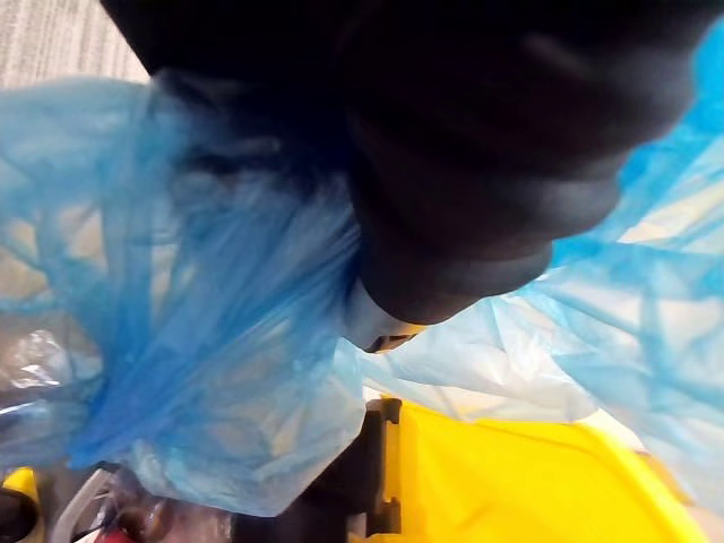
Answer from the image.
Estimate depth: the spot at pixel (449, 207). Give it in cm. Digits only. 6
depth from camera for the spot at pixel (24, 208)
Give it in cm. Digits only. 12
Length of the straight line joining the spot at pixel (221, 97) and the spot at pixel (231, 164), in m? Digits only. 0.02
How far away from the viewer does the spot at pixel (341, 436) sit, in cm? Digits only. 16
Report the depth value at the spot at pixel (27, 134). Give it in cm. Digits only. 12
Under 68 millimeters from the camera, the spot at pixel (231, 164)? nope
